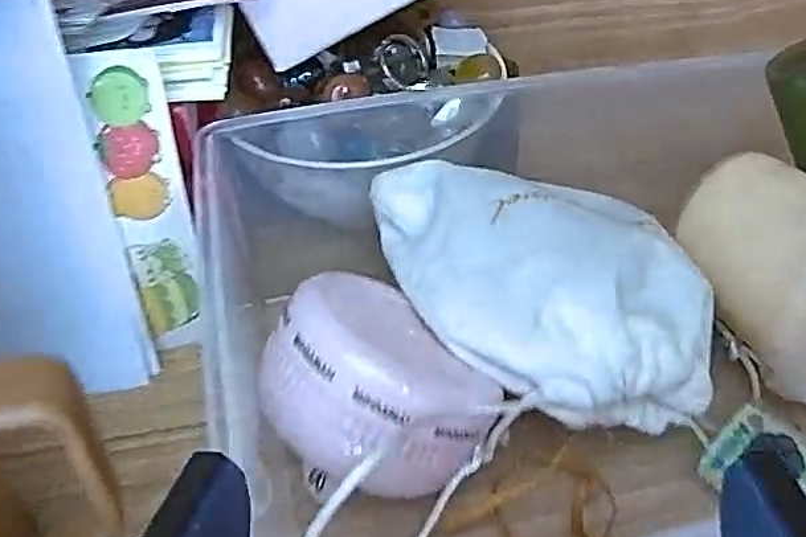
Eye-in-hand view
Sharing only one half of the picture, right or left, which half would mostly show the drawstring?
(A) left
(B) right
B
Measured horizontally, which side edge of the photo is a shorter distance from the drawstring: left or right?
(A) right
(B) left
A
